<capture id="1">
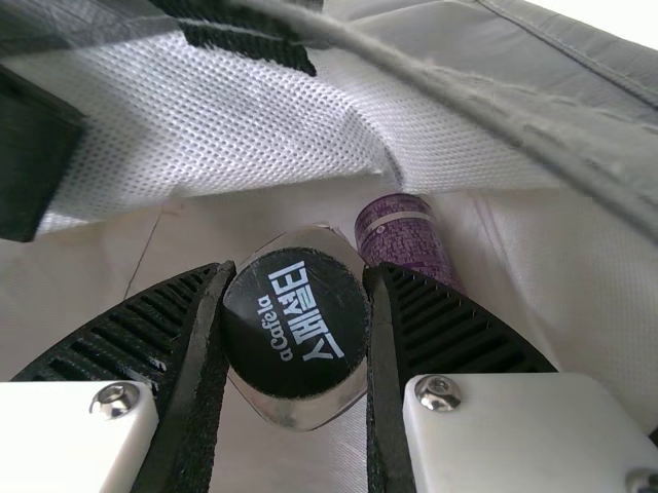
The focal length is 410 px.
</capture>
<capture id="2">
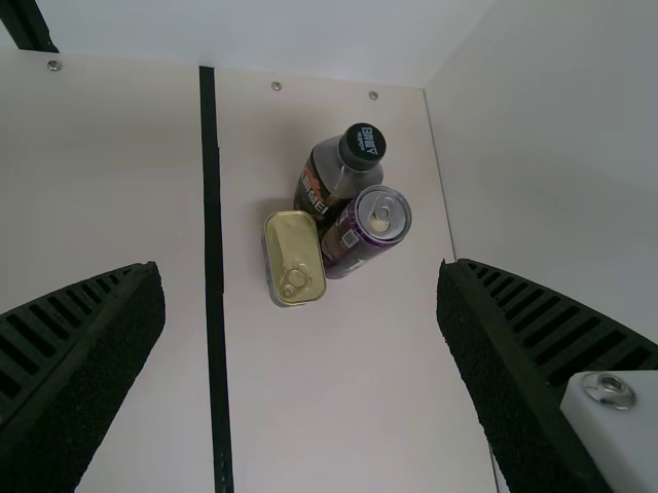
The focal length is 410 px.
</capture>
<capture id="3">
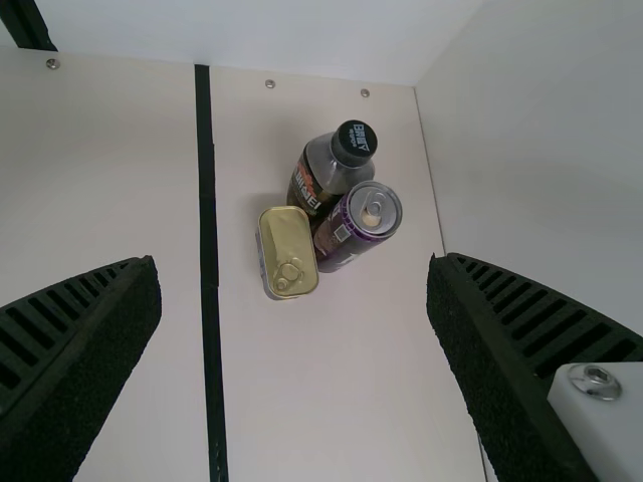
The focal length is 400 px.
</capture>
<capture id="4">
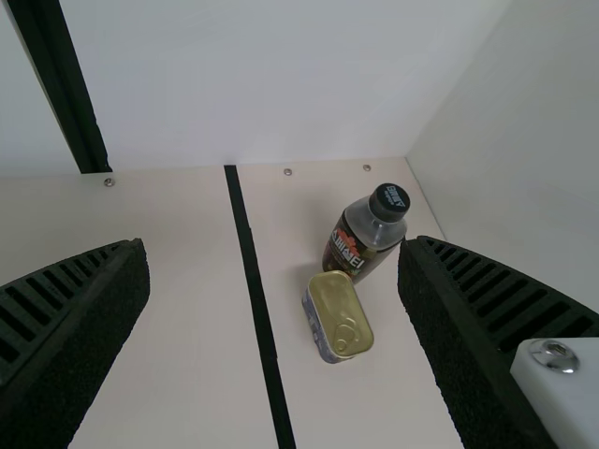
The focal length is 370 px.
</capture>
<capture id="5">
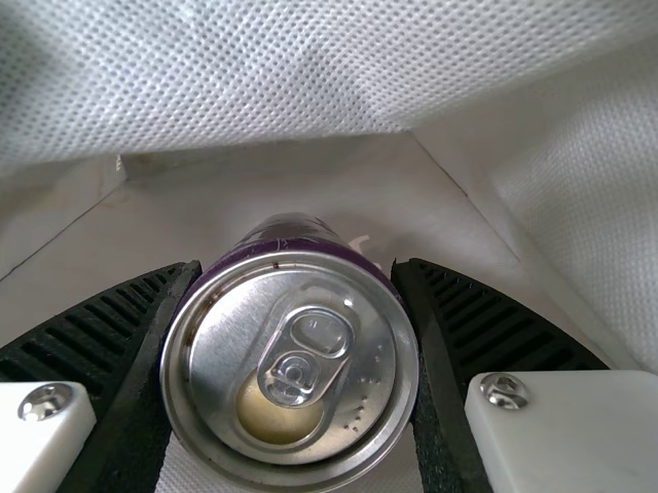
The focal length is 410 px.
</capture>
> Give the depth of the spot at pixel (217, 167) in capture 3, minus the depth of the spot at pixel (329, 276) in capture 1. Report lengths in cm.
38.4 centimeters.
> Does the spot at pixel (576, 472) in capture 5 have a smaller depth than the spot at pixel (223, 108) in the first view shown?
Yes.
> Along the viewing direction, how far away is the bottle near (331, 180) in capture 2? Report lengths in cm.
38.0 centimeters.
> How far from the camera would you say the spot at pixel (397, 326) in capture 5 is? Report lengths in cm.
8.8 centimeters.
